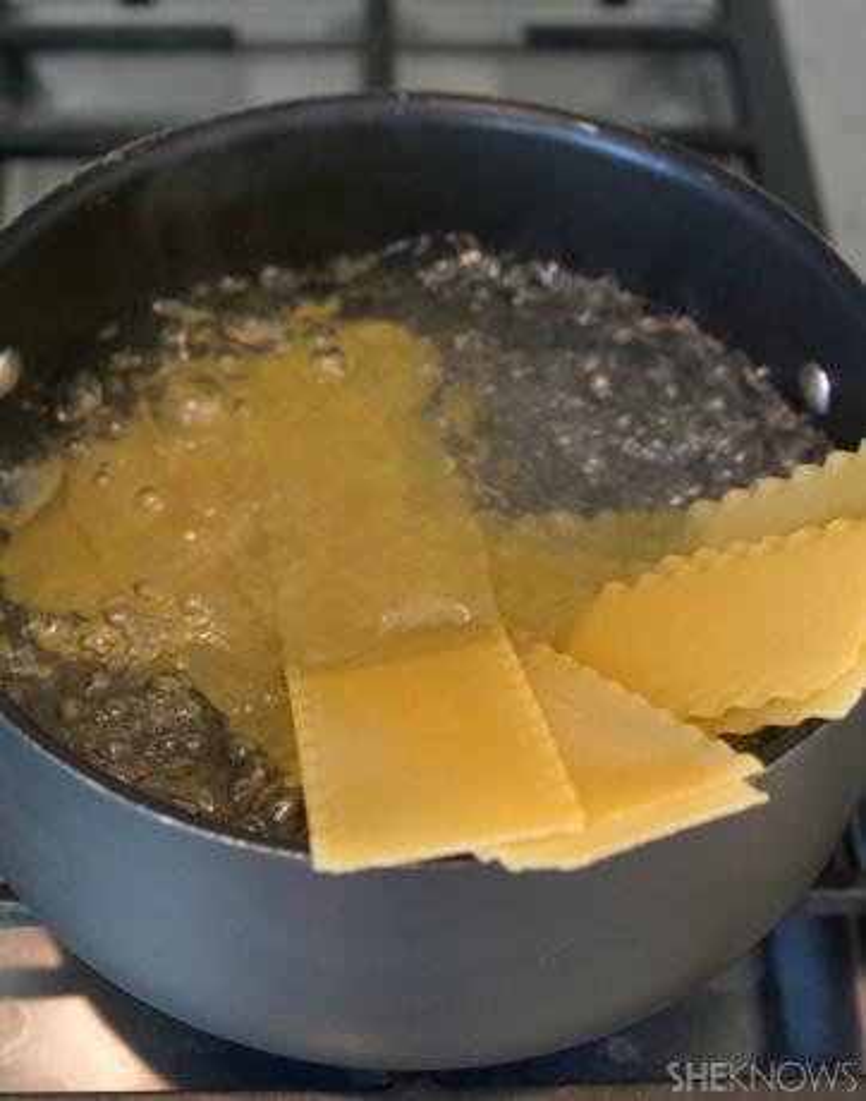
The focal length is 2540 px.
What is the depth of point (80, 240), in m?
0.688
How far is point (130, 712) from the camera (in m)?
0.641
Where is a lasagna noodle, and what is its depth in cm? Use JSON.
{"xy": [427, 755], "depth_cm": 56.6}
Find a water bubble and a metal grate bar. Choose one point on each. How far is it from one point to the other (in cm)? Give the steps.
Water bubble: pixel (194, 408), depth ~ 71.4 cm
Metal grate bar: pixel (627, 37), depth ~ 87.0 cm
Difference across the image ~ 19.1 cm
Depth difference = 87.0 - 71.4 = 15.6 cm
Distance = sqrt(difference across the image**2 + depth difference**2) = sqrt(19.1**2 + 15.6**2) = 24.7 cm
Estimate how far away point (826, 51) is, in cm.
90.2
